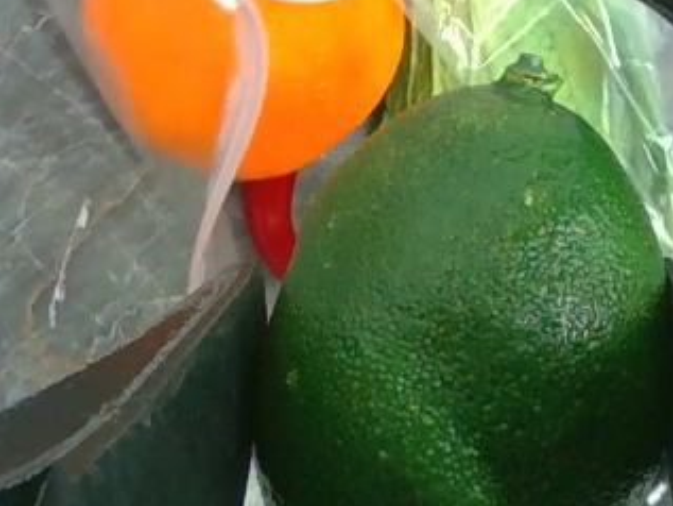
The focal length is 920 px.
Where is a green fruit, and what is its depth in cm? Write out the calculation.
Pixel: (466, 358)
Opposite edges: (264, 359), (665, 344)
Size in pixels = sqrt((665 - 264)^2 + (359 - 344)^2) = 401 px
Real size: about 5.4 cm
Depth = focal length * real size / size in pixels = 920 * 5.4 / 401 = 12.4 cm
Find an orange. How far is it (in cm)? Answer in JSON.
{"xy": [153, 20], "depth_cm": 20.1}
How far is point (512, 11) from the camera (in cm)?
22.9
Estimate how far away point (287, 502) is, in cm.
12.1
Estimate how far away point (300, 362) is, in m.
0.119
